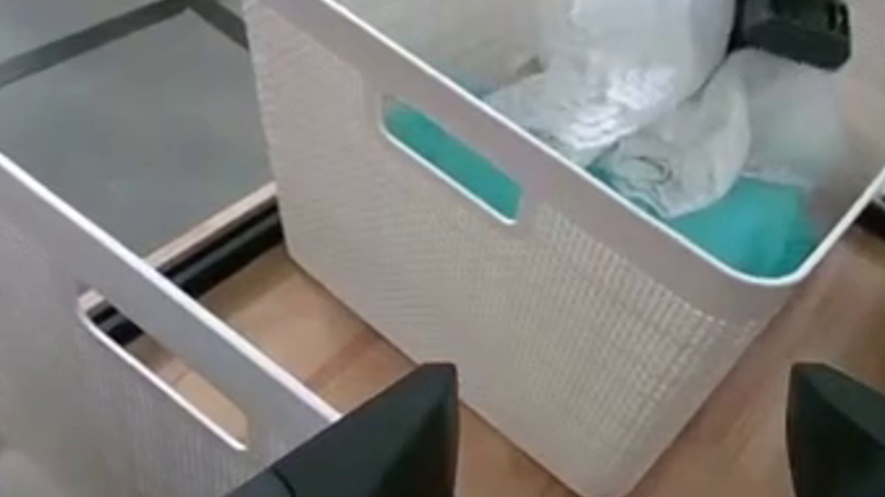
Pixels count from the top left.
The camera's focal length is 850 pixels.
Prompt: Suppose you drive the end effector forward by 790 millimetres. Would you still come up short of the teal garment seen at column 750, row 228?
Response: No.

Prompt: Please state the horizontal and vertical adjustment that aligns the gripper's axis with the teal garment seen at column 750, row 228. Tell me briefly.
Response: The gripper should go 98 millimetres right and 93 millimetres down.

